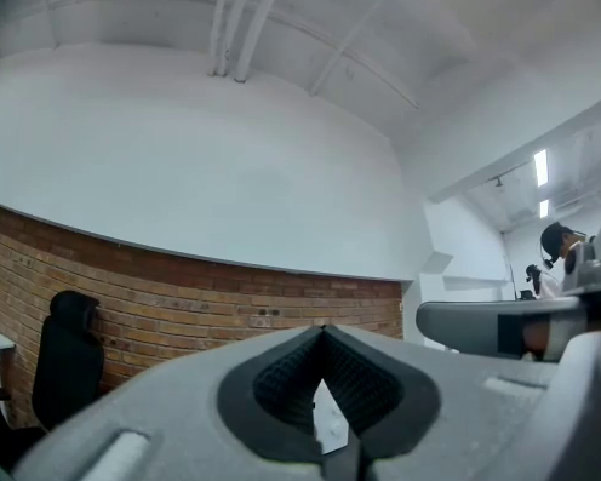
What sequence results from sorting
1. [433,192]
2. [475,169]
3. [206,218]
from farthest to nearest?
[433,192], [475,169], [206,218]

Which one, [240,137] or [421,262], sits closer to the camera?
[240,137]

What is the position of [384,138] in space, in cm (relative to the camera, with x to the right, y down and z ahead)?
(96.0, -120.6, 183.2)

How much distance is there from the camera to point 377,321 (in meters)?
1.204

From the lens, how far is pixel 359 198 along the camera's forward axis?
4.260 feet

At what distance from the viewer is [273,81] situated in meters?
1.336

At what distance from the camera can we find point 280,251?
3.058ft

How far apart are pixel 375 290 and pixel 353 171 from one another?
954 mm

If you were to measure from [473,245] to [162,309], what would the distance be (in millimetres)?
3528

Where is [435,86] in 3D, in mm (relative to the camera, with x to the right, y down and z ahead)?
(1386, -1675, 1279)

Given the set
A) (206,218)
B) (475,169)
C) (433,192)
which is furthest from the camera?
(433,192)

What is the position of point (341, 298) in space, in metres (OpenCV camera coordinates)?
(0.261, 0.384, 1.142)

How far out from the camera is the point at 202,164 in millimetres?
891

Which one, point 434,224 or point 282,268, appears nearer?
point 282,268

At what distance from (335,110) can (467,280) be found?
256.7cm

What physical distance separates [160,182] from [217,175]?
0.944ft

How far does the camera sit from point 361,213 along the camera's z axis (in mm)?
1259

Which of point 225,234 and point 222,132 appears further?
point 222,132

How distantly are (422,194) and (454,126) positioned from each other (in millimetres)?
729

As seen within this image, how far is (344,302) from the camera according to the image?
114.5 cm

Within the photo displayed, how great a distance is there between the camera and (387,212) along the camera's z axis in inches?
54.85

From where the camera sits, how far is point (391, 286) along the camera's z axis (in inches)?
53.63

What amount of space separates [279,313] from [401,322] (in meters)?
1.036
